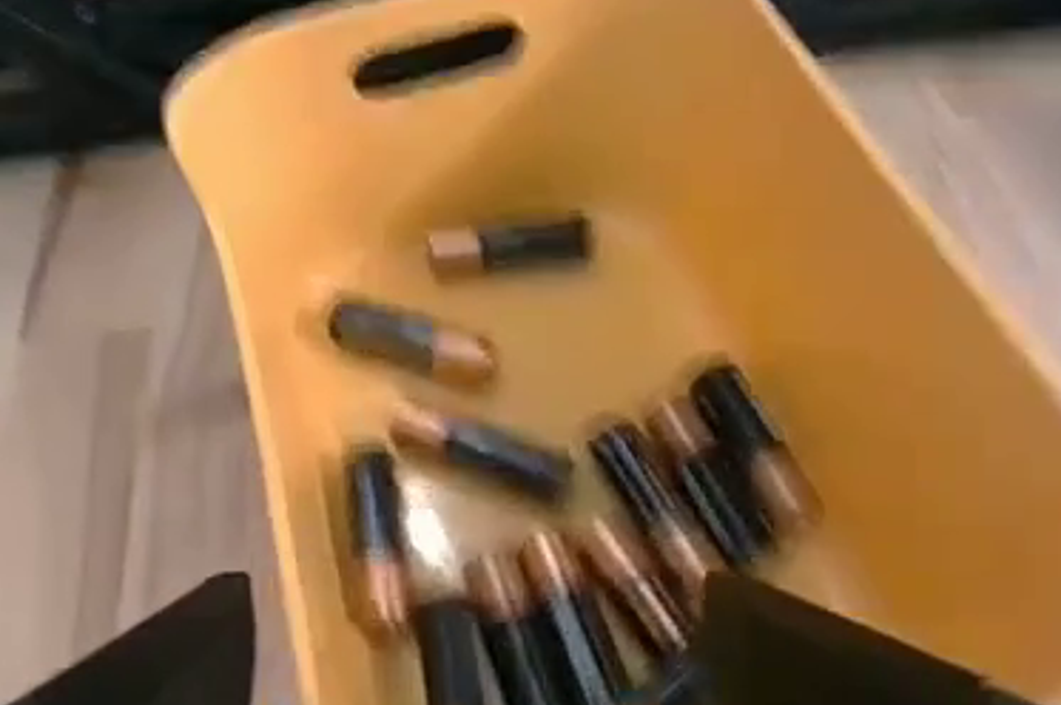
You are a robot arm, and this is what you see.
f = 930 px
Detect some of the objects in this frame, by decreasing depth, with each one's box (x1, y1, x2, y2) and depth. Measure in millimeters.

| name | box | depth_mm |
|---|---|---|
| black and copper battery | [427, 213, 592, 281] | 275 |
| black and copper battery | [327, 298, 498, 387] | 259 |
| black and copper battery | [344, 443, 410, 640] | 238 |
| black and copper battery | [589, 421, 720, 617] | 236 |
| black and copper battery | [390, 404, 575, 503] | 236 |
| black and copper battery | [691, 361, 822, 537] | 233 |
| black and copper battery | [646, 398, 768, 569] | 228 |
| black and copper battery | [580, 517, 688, 660] | 221 |

